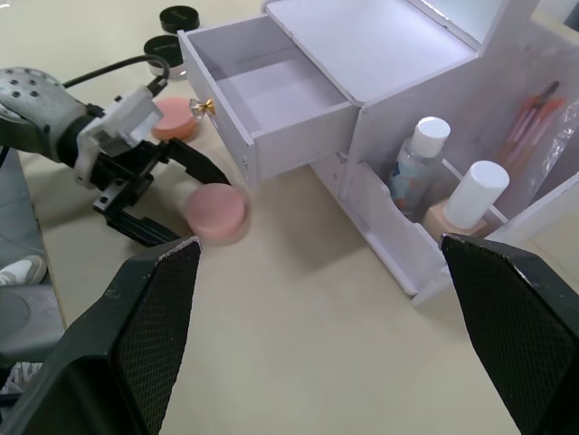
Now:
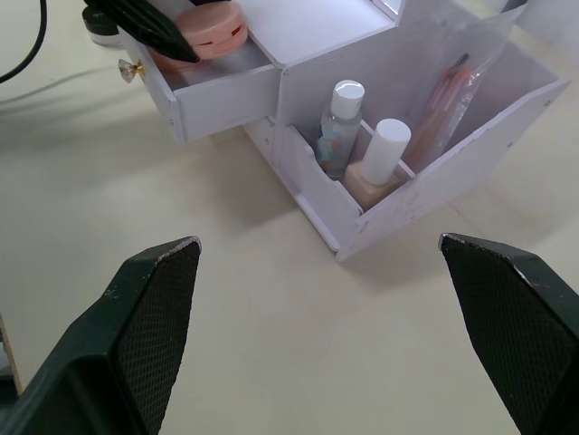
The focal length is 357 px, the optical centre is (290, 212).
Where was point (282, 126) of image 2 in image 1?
[354, 163]
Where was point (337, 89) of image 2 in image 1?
[420, 127]
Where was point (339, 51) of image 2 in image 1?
[420, 86]
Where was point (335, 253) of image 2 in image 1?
[411, 297]
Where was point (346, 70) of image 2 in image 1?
[425, 106]
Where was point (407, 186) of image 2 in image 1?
[499, 232]
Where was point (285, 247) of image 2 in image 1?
[355, 290]
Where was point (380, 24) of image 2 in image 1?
[461, 55]
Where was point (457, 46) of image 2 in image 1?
[544, 73]
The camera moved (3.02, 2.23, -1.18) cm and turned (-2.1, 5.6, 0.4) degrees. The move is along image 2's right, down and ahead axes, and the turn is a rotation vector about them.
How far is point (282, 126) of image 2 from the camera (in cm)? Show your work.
Same point in image 1: (354, 163)
Lens distortion: small
Without the rotation = (354, 163) rotated by (2.1, -5.6, -0.4) degrees = (318, 150)
Parallax in x = 318 - 282 = 36 px
Pixels from centre = 318 - 290 = 28 px
Depth = (focal length × move right - pixels from centre × move ahead) / parallax = (357 × 3.02 - 28 × (-1.18)) / 36 = (1078.14 - (-33.04)) / 36 = 1111.18 / 36 = 30.9 cm
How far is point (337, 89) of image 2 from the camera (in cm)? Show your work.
Same point in image 1: (420, 127)
Lens distortion: small
Without the rotation = (420, 127) rotated by (2.1, -5.6, -0.4) degrees = (382, 115)
Parallax in x = 382 - 337 = 45 px
Pixels from centre = 382 - 290 = 92 px
Depth = (focal length × move right - pixels from centre × move ahead) / parallax = (357 × 3.02 - 92 × (-1.18)) / 45 = (1078.14 - (-108.56)) / 45 = 1186.7 / 45 = 26.4 cm
